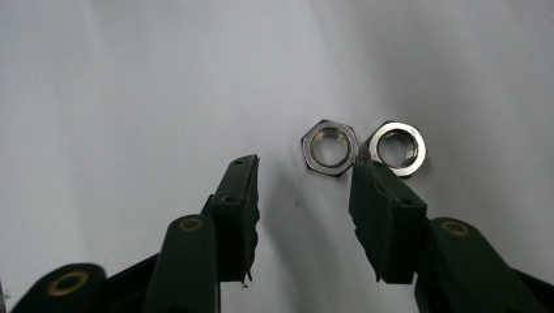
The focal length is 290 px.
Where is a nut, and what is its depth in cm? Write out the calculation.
Pixel: (328, 128)
Opposite edges: (301, 141), (356, 154)
Size in the image = sqrt((356 - 301)^2 + (154 - 141)^2) = 57 px
Physical size ≈ 2.2 cm
Depth = focal length * physical size / size in the image = 290 * 2.2 / 57 = 11.2 cm
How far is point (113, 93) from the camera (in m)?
0.135
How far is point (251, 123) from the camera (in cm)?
12.7
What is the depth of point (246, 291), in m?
0.117
